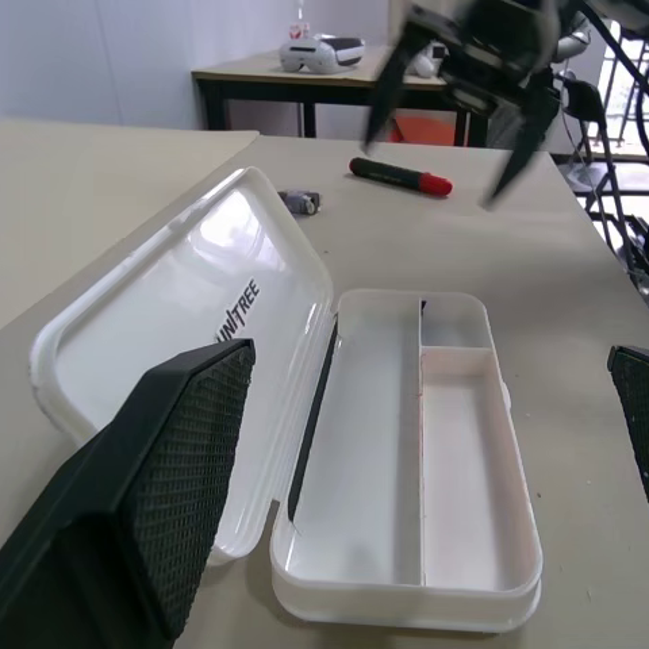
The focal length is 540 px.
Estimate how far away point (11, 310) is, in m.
0.323
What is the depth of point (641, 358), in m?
0.091
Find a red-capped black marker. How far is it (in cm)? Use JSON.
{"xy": [410, 179], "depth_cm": 56.0}
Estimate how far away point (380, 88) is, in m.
0.312
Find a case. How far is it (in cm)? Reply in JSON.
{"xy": [376, 433], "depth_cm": 24.3}
